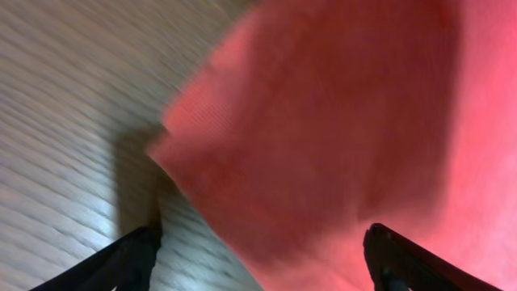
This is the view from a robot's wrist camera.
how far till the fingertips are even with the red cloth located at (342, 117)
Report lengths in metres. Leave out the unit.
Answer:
0.024
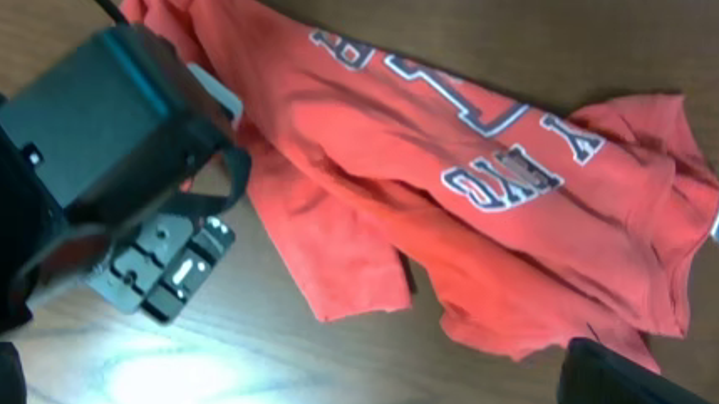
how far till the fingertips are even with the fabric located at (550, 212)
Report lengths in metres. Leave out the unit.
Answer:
0.272
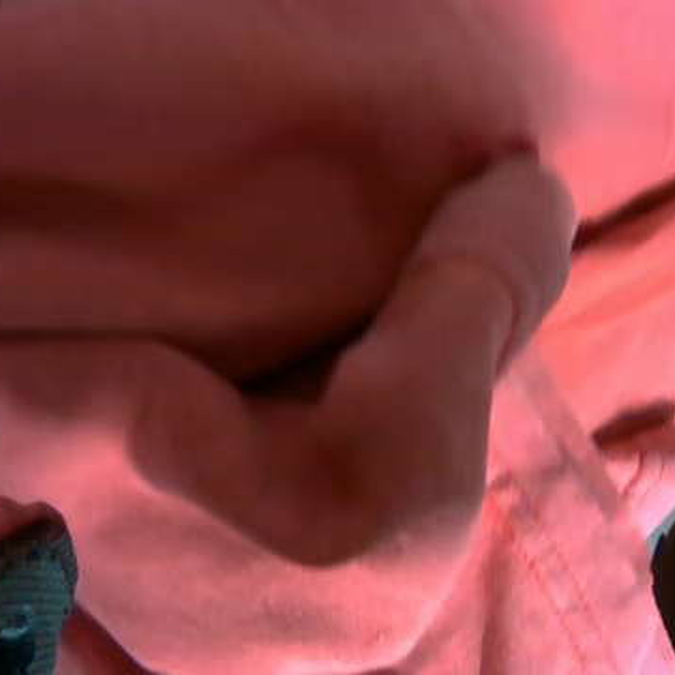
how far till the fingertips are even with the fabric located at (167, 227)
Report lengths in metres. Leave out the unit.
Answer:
0.028
